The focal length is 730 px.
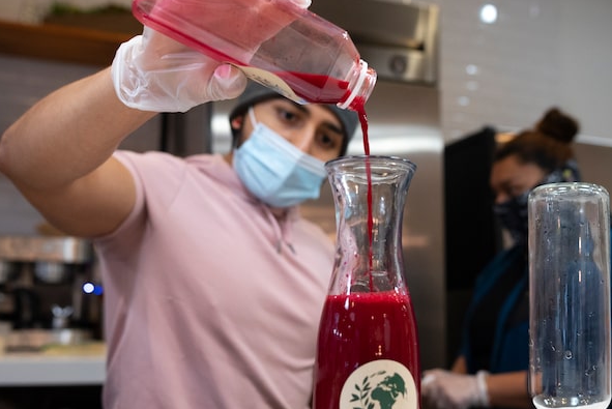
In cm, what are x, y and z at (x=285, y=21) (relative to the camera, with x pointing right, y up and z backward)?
(-2, 16, -65)

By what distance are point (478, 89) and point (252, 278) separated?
2.26 m

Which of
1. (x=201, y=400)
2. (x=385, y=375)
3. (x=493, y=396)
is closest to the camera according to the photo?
(x=385, y=375)

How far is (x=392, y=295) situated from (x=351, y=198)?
0.09 meters

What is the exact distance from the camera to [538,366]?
2.40ft

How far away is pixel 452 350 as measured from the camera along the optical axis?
8.67ft

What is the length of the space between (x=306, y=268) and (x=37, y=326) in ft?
4.12

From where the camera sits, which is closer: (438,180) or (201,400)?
(201,400)

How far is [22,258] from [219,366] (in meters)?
1.26

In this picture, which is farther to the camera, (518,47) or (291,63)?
(518,47)

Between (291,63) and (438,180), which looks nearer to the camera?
(291,63)

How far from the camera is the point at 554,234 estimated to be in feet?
2.44

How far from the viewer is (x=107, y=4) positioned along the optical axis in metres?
2.60

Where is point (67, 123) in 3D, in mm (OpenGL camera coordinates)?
(-269, 91, -834)

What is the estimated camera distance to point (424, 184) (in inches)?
89.2

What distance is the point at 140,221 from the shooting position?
44.9 inches

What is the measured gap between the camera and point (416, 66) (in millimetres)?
2299

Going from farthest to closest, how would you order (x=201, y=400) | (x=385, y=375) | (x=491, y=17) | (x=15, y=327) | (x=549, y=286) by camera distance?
(x=491, y=17)
(x=15, y=327)
(x=201, y=400)
(x=549, y=286)
(x=385, y=375)

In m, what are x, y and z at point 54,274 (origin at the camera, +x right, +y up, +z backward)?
(-0.75, -0.21, -2.20)

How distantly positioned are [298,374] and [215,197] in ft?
1.07

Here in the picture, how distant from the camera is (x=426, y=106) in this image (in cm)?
228

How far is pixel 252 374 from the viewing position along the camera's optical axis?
114 centimetres

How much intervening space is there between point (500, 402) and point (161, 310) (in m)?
0.92
